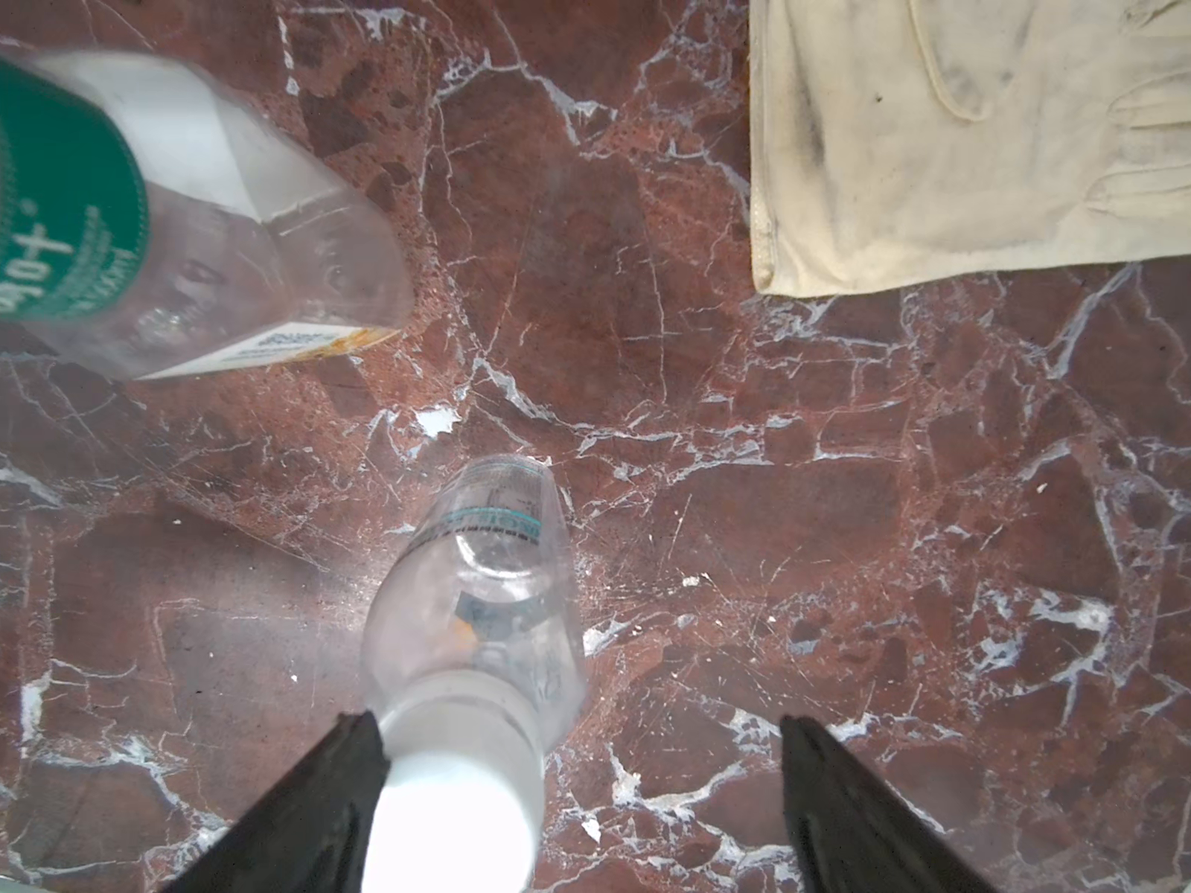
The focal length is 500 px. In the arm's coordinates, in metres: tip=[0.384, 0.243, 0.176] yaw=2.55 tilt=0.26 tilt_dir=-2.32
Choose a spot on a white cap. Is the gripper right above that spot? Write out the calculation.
White cap: at (455, 832)
Where the gripper would land: (564, 484)
Gap right in the image ~ -0.024 m
Gap up in the image ~ -0.018 m
Image right, in the arm's axes = (cos(yaw), sin(yaw)) = (cos(2.55), sin(2.55)) = (-0.830, 0.558)
Image up, in the arm's axes = (-sin(yaw), cos(yaw)) = (-0.558, -0.830)
Move = gap right * image right + gap up * image up = -0.024 * (-0.830, 0.558) + (-0.018) * (-0.558, -0.830) = (0.030, 0.002) m
Goal = tip + move = (0.384, 0.243) + (0.030, 0.002) = (0.414, 0.245) m
Length of the move = sqrt(0.030**2 + 0.002**2) = 0.030 m
Lined up (within 0.02 m)? 0.030 >= 0.02, so no
